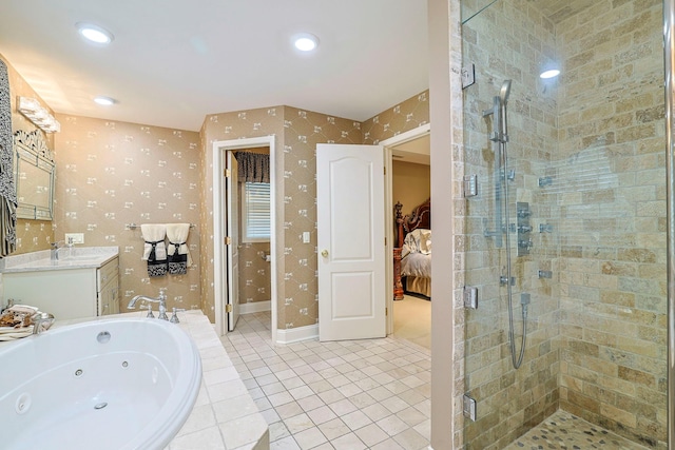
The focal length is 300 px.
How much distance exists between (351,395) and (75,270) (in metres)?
2.40

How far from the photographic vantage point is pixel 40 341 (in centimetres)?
176

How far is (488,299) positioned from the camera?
1538 mm

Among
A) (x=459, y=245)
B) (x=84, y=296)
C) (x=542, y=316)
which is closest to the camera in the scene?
(x=459, y=245)

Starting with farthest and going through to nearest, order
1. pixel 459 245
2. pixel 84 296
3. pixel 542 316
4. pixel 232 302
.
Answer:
pixel 232 302, pixel 84 296, pixel 542 316, pixel 459 245

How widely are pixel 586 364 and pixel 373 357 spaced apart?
1557mm

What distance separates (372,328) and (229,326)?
1.63 m

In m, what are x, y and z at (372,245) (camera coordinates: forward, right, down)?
(3.22, 0.38, 0.21)

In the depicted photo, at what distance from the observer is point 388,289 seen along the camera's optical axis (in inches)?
131

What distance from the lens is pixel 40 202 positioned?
2.87 meters

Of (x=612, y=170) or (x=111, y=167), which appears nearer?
(x=612, y=170)

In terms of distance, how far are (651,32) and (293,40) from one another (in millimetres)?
1910

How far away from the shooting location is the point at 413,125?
2957mm

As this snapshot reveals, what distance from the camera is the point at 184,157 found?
154 inches

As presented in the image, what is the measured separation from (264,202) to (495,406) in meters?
3.73

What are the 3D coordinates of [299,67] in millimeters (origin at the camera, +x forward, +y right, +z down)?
(2420, -311, -1268)

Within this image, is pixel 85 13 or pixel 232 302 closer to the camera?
pixel 85 13

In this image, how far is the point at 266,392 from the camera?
2.18 meters

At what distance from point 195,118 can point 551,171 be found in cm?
351

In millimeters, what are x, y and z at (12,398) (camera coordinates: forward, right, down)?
(1538, -1668, 892)

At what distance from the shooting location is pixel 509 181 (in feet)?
5.33

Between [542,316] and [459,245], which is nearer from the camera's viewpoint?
[459,245]

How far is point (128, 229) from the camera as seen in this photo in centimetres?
360
